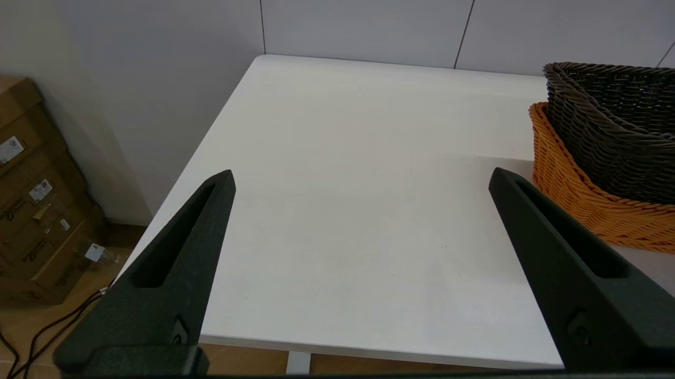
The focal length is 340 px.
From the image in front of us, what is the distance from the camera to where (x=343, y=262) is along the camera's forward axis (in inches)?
13.33

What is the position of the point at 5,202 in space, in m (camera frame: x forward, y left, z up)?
(0.770, 0.769, -0.019)

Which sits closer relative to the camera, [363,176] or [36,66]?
[363,176]

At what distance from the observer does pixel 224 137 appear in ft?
1.57

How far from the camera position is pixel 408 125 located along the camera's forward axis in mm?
533

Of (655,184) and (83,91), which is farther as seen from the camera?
(83,91)

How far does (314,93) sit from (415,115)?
0.18m

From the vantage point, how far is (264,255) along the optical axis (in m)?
0.34

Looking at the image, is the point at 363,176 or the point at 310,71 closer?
the point at 363,176

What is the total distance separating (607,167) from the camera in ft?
1.04

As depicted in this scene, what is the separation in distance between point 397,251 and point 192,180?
0.25 m

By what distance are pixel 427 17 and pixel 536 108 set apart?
1.095 feet

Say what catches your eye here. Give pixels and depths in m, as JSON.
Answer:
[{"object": "table", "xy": [343, 185], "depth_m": 0.422}, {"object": "orange basket", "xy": [585, 195], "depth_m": 0.305}, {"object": "dark basket", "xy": [616, 131], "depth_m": 0.294}]

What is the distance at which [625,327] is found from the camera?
65 millimetres

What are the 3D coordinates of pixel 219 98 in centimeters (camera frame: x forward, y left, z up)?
(76.7, 27.9, 21.6)

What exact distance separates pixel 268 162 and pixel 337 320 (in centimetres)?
23.1

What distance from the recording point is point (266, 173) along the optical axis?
1.402ft

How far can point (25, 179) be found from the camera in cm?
80.1
